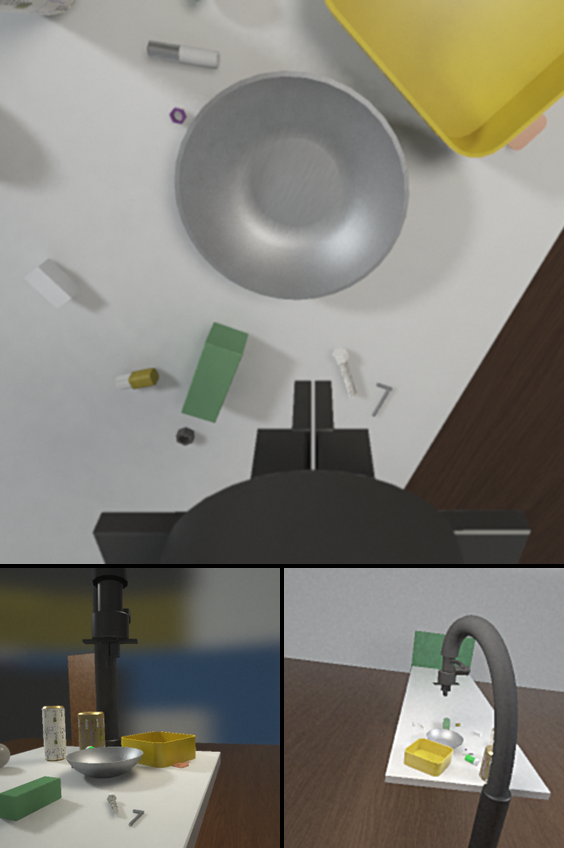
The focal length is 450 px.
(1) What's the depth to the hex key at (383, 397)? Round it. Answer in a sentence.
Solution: Measured from the camera, the hex key at (383, 397) is 16 inches away.
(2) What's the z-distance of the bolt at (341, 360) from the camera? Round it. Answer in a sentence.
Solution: Along the camera's viewing axis, the bolt at (341, 360) is 15 inches out.
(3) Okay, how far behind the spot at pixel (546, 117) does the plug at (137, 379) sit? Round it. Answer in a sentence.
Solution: From the viewpoint, the plug at (137, 379) is farther than the spot at pixel (546, 117) by approximately 5 inches.
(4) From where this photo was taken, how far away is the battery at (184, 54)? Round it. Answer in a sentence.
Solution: Looking through the camera, the battery at (184, 54) is about 11 inches away.
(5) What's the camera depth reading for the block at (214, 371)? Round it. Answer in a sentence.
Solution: As far as I can tell, the block at (214, 371) is 15 inches from the camera.
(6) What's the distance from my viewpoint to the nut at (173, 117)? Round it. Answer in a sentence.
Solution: The camera depth at the nut at (173, 117) is 12 inches.
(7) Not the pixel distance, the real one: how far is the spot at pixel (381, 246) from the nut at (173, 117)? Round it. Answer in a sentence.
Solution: The vector from the spot at pixel (381, 246) to the nut at (173, 117) has a length of 7 inches.
